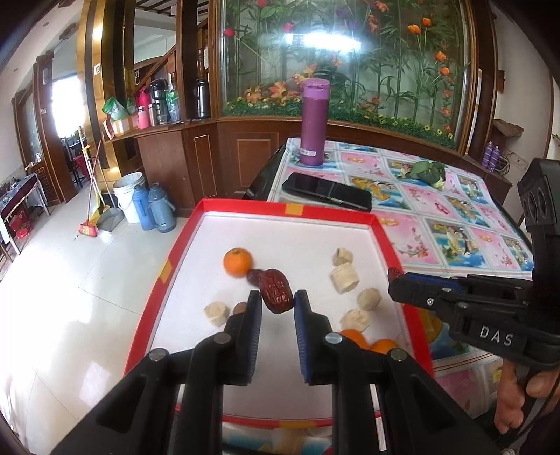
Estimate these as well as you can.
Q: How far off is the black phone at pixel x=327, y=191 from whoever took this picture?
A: 37.6 centimetres
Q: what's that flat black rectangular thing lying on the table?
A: it looks like a phone.
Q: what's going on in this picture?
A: a black gripper is over a table with a colorful floral cover, where a tray holds several small round items, with a tiled room and a big plant-filled glass panel behind.
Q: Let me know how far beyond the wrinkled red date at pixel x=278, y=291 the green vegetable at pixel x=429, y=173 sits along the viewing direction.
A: 34.1 centimetres
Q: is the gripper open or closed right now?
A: it's mostly closed, with its tips pinched around a small dark red item.
